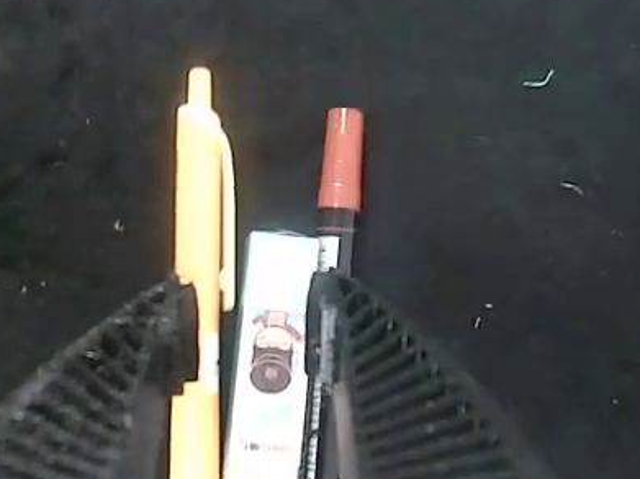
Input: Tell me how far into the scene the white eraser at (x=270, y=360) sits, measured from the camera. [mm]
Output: about 167 millimetres
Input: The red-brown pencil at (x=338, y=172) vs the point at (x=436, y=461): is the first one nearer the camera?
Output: nope
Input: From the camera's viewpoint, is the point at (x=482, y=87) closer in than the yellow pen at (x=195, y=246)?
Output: nope
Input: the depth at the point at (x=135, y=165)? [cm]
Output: about 18 centimetres
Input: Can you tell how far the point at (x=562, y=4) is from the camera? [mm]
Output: about 201 millimetres
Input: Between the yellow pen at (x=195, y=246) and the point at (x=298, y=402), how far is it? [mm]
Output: about 42 millimetres
